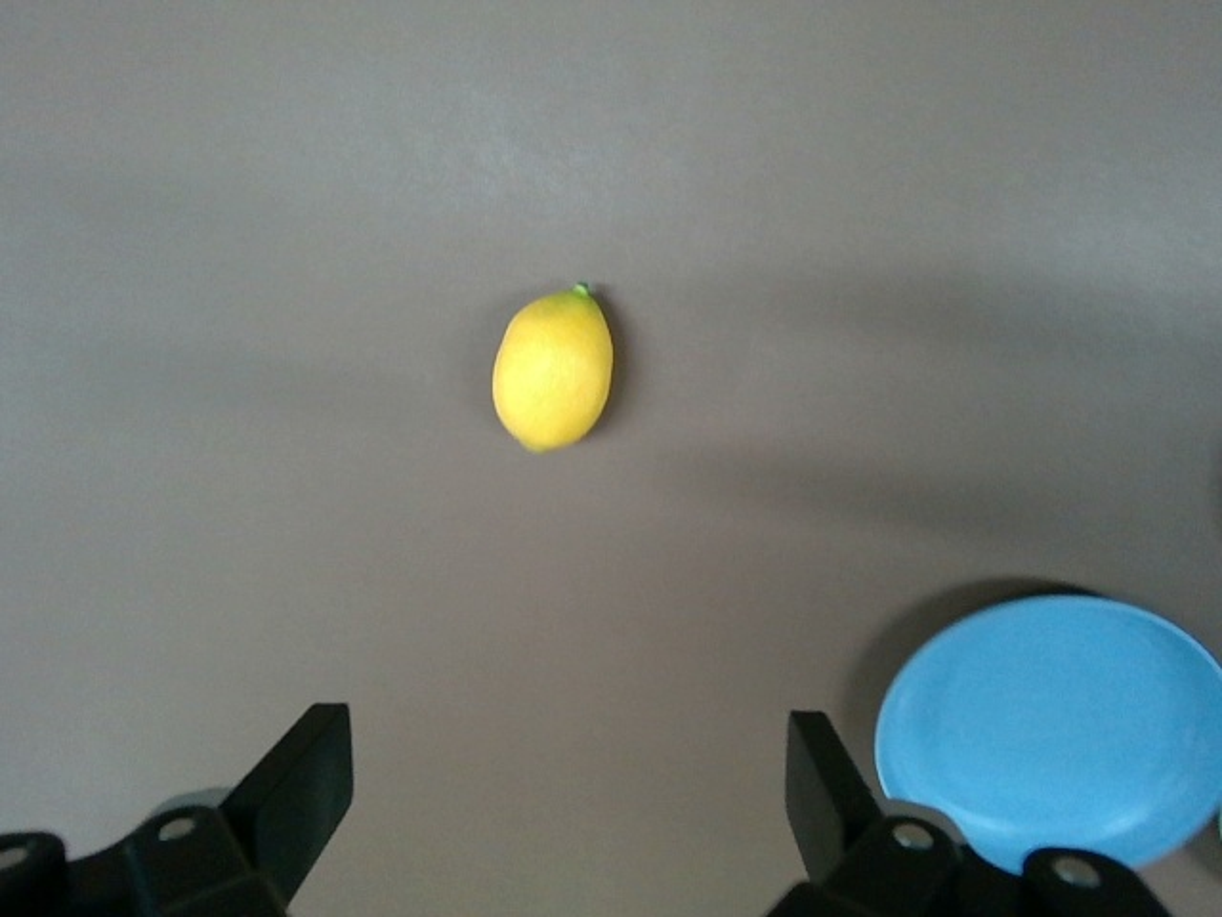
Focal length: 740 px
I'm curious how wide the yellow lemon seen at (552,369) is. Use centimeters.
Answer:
6.9
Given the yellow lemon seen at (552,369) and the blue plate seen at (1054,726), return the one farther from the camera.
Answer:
blue plate
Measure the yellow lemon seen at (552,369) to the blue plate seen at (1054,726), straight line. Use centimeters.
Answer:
36.9
